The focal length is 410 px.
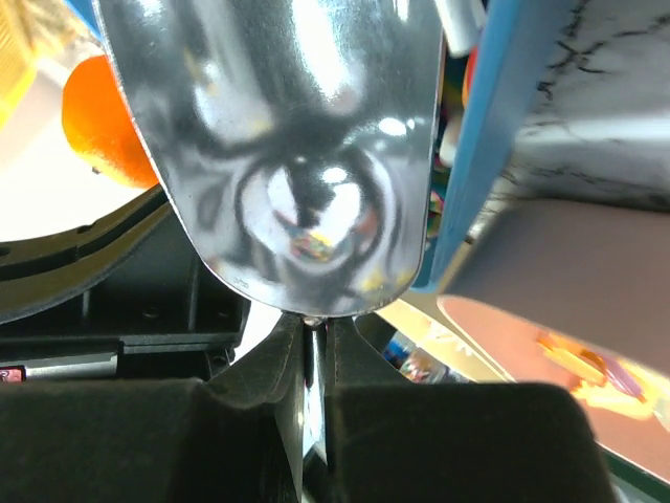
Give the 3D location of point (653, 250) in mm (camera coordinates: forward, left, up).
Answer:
(95, -74, 1)

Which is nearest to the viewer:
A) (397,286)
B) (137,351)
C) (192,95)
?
(192,95)

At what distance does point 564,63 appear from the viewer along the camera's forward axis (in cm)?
8.5

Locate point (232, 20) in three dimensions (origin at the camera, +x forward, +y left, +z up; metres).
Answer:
(0.068, 0.018, 0.039)

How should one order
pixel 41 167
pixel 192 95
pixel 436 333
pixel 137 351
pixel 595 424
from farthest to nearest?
1. pixel 41 167
2. pixel 436 333
3. pixel 595 424
4. pixel 137 351
5. pixel 192 95

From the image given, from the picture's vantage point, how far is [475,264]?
0.13 metres

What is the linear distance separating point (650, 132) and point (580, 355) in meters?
0.15

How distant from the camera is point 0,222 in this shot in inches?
22.28

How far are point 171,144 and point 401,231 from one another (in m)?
0.05

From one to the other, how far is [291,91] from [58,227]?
670mm

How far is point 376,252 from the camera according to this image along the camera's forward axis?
97mm

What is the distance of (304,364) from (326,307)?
20 mm

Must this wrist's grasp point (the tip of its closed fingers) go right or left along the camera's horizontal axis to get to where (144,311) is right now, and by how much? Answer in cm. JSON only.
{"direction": "left", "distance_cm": 7.2}

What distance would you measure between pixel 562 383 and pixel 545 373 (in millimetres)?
22

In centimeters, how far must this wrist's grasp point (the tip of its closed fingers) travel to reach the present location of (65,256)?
10.8

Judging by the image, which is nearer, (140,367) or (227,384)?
(227,384)

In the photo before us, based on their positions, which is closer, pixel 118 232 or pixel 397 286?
pixel 397 286

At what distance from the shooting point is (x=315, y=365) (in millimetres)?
103

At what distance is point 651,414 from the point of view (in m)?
0.22

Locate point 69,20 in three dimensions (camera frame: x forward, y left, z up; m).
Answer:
(0.261, 0.173, 0.150)

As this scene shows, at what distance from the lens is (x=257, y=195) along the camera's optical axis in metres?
0.09

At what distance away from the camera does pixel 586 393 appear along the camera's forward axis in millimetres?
229

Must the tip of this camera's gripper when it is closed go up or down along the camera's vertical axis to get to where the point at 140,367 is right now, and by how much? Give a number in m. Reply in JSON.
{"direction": "down", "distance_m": 0.026}

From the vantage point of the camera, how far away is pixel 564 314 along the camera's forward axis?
0.10 metres

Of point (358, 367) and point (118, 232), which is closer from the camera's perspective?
point (358, 367)

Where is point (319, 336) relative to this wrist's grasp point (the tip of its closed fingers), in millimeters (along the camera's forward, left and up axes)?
(-40, -1, -2)

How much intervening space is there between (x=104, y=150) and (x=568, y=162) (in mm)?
213
